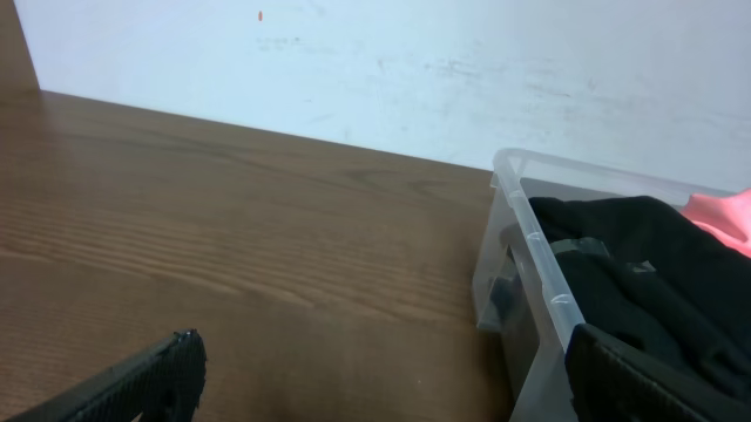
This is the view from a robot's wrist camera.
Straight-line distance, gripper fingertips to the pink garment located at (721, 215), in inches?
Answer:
The pink garment located at (721, 215) is 12.6 in away.
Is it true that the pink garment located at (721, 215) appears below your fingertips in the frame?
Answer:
No.
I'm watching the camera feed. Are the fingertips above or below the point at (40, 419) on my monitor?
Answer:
In the 2D image, the fingertips are above the point at (40, 419).
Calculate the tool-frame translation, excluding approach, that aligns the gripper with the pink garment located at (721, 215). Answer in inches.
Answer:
To center the pink garment located at (721, 215) on the tool axis, the gripper moves 10.1 in to the right and 2.1 in down.
